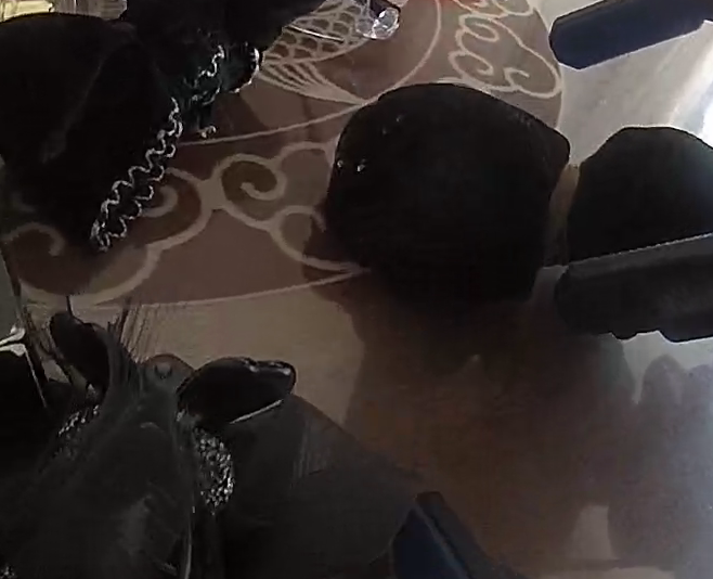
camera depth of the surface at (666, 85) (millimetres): 261
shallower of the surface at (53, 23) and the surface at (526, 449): surface at (53, 23)
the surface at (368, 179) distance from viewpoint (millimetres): 140
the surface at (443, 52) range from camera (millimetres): 213
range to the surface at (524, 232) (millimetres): 141
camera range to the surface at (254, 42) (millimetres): 147
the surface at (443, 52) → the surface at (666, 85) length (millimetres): 120
